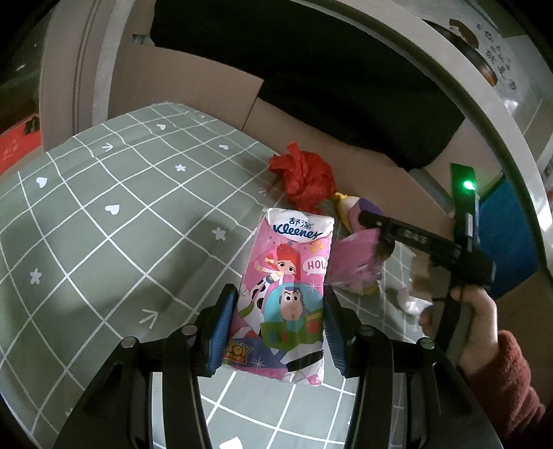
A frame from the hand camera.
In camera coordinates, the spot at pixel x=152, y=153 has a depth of 0.215 metres.
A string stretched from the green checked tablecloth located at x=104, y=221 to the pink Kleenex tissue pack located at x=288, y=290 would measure 0.160 metres.
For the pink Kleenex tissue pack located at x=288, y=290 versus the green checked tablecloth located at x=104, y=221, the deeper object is the green checked tablecloth.
